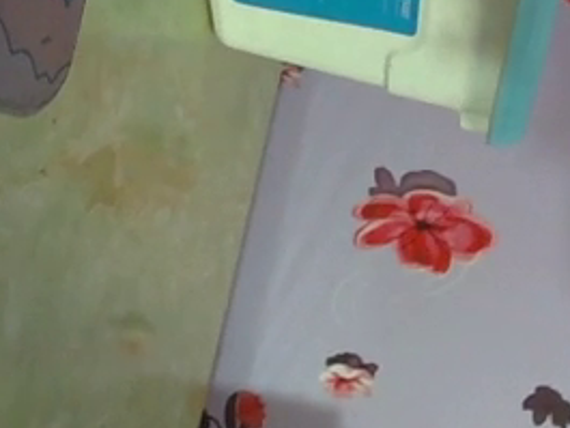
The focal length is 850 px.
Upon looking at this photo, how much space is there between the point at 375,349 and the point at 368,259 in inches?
2.97

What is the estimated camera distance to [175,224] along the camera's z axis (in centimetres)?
49.4

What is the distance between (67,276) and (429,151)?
0.429m

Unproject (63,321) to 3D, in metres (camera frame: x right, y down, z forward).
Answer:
(-0.090, 0.044, 0.374)

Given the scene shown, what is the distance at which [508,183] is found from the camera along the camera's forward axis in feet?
2.350

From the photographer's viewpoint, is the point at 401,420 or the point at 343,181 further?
the point at 343,181

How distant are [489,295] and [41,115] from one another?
0.472 meters

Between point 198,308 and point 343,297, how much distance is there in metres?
0.172

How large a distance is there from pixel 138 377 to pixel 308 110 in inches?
13.33

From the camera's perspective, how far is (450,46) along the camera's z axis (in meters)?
0.426

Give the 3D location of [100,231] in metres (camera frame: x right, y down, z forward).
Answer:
(-0.080, 0.007, 0.394)

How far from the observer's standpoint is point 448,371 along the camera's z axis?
0.693 meters

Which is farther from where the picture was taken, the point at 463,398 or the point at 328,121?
the point at 328,121

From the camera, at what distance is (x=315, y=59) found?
1.548ft

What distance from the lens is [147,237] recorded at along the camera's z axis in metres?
0.455

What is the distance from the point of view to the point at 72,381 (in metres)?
0.395

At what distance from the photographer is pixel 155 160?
44.3 cm

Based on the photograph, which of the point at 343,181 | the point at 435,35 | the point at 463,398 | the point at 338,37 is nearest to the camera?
the point at 435,35

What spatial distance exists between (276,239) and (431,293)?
13.9cm

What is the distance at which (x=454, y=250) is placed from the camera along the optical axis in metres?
0.711

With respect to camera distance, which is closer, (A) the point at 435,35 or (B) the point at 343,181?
(A) the point at 435,35

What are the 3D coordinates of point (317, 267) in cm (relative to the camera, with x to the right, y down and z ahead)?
(2.9, 4.5, 72.4)

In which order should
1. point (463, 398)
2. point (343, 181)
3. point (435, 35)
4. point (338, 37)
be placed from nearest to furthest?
point (435, 35), point (338, 37), point (463, 398), point (343, 181)
